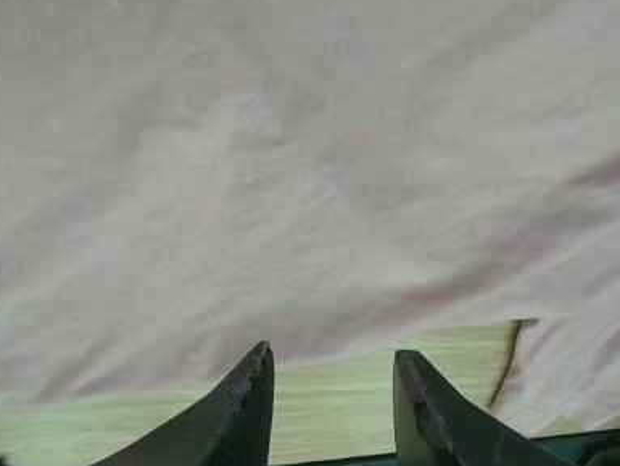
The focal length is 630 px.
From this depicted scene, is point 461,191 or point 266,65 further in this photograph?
point 461,191

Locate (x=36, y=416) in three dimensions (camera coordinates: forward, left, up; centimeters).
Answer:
(30.5, 13.1, -8.8)

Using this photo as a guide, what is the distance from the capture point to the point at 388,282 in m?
0.324

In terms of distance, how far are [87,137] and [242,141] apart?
0.057 m

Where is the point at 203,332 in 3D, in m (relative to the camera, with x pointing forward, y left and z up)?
(0.305, 0.051, -0.048)

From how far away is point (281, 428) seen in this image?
0.371 m

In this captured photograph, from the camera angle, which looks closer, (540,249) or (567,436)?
(540,249)

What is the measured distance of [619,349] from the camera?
0.427 meters

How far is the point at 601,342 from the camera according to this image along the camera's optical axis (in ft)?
1.387

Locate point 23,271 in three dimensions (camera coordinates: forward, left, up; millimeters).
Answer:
(256, 113, -16)

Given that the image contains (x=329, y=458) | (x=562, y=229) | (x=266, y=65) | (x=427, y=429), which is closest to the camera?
(x=427, y=429)

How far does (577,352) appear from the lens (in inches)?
16.48

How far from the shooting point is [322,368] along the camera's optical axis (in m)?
0.351

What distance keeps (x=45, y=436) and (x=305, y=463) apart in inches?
6.34

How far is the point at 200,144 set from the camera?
249 mm

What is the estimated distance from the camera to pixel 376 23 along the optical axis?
9.59 inches

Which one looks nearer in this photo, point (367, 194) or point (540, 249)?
point (367, 194)

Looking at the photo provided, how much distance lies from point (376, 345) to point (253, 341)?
7.3 cm

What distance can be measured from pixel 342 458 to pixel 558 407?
167 mm

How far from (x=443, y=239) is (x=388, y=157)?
6.1cm

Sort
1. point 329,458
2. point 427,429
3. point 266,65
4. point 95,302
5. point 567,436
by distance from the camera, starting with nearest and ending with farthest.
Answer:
point 427,429, point 266,65, point 95,302, point 329,458, point 567,436

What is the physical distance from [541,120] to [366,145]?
0.090m

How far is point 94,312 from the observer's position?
27.8cm
